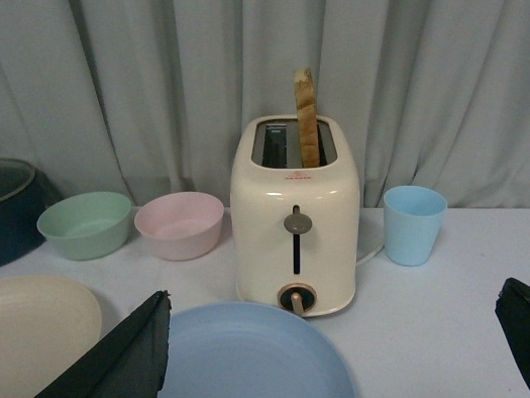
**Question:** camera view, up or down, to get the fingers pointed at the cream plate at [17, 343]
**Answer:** down

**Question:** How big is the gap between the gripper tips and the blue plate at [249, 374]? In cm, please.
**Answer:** 30.5

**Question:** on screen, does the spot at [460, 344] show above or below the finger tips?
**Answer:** below

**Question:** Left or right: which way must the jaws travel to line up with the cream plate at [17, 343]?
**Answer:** left

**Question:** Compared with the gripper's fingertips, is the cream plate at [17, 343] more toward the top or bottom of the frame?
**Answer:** bottom

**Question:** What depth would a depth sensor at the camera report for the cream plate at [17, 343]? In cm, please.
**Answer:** 40.4

